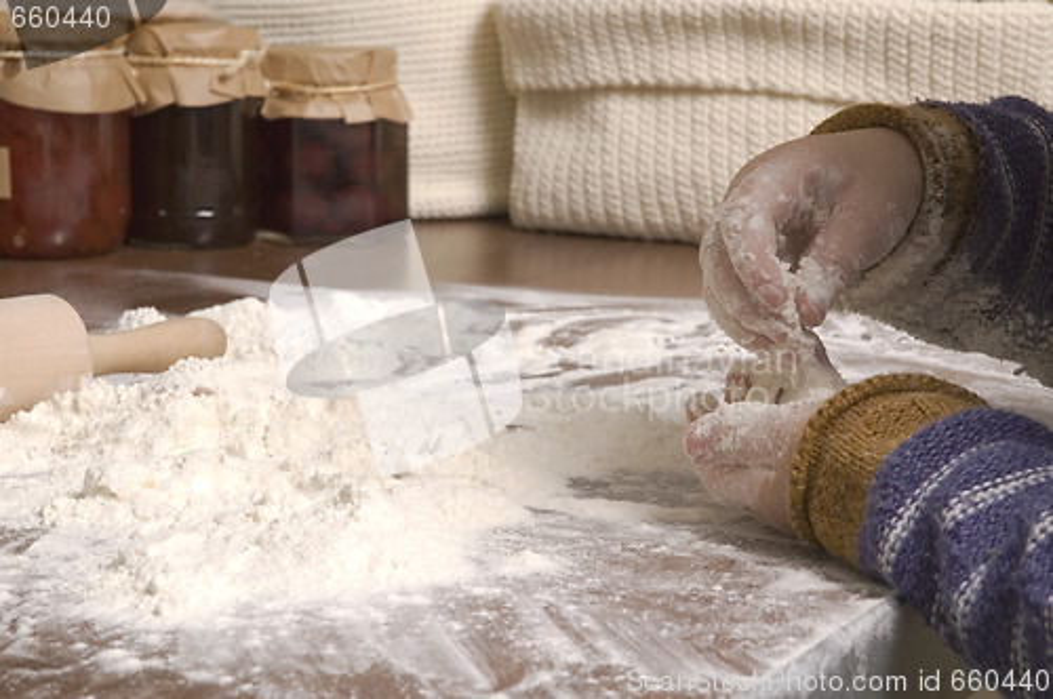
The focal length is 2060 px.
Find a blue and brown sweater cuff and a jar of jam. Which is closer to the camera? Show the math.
Blue and brown sweater cuff: at (860, 451), depth ~ 72.5 cm
Jar of jam: at (194, 135), depth ~ 117.8 cm
Compare the depths: 72.5 < 117.8
Answer: blue and brown sweater cuff
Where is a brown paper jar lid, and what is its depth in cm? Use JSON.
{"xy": [333, 85], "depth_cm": 120.8}
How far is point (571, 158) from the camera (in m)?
1.319
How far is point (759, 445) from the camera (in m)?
0.746
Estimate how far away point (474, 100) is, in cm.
136.7
